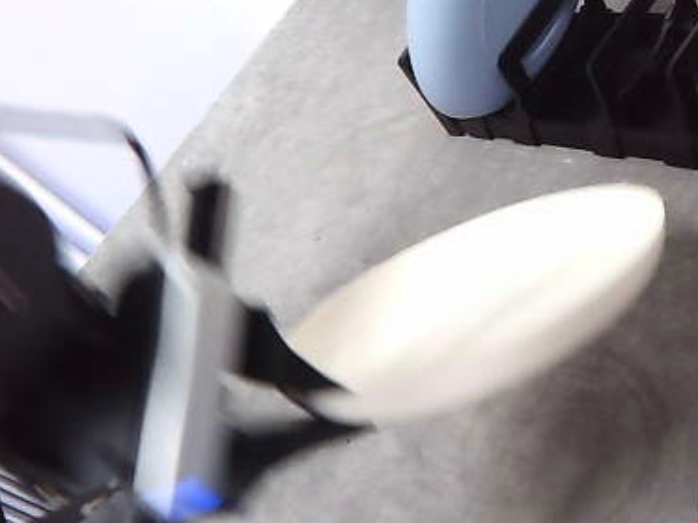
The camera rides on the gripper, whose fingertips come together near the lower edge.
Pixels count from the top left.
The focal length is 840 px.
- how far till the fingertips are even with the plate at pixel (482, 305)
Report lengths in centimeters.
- About 25.1 cm
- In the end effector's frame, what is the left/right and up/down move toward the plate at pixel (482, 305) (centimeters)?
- 2.2 cm right, 5.0 cm down
